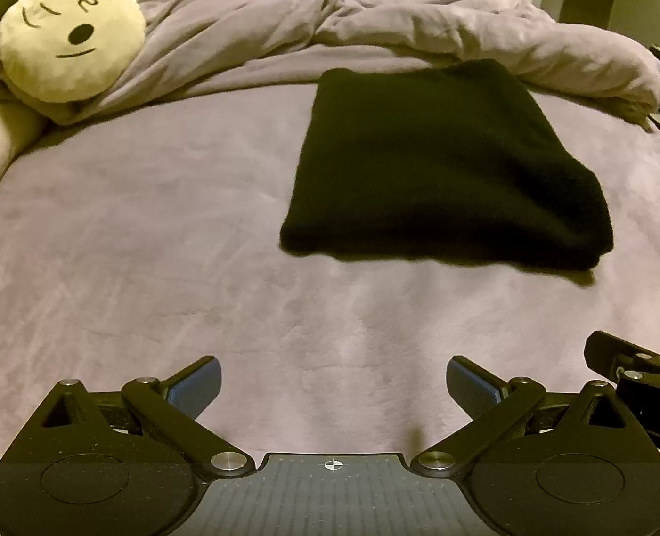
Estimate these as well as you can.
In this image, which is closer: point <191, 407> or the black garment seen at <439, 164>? point <191, 407>
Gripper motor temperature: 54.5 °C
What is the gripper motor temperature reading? 54.5 °C
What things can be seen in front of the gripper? Folded dark cloth, plush face, bedding
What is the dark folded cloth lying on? The dark folded cloth is lying on a pale, soft bed cover.
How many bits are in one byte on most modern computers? Eight bits
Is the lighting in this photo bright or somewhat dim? Somewhat dim
